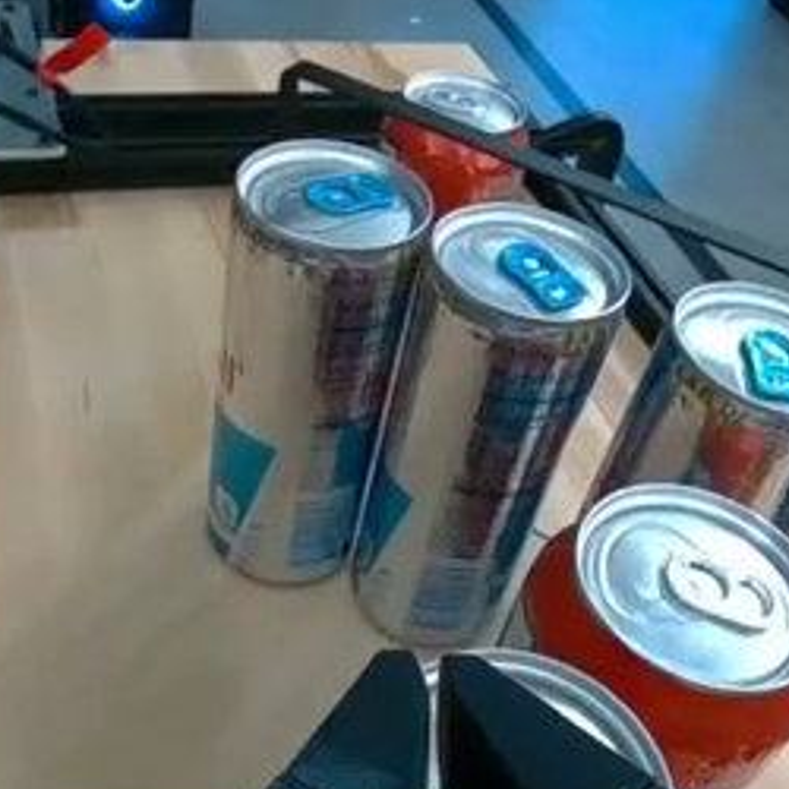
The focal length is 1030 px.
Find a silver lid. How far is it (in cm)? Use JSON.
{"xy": [708, 598], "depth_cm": 21.0}
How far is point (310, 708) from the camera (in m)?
0.320
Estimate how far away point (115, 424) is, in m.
0.453
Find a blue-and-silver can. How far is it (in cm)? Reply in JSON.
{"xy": [525, 288], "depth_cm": 25.6}
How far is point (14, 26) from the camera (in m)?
0.635
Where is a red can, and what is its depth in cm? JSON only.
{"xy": [468, 178], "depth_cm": 43.6}
